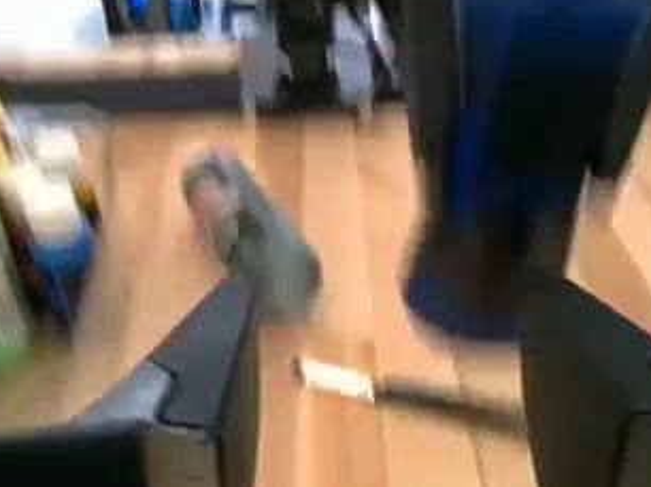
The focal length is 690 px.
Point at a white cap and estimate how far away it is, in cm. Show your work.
Pixel: (54, 215)
Edges: (37, 183), (65, 242)
Size in pixels = sqrt((65 - 37)^2 + (242 - 183)^2) = 65 px
True size: about 3.6 cm
Depth = focal length * true size / size in pixels = 690 * 3.6 / 65 = 38.2 cm
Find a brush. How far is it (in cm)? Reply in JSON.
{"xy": [488, 415], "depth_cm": 35.7}
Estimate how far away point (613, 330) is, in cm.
8.4
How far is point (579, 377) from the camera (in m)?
0.08
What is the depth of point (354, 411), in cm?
36.3
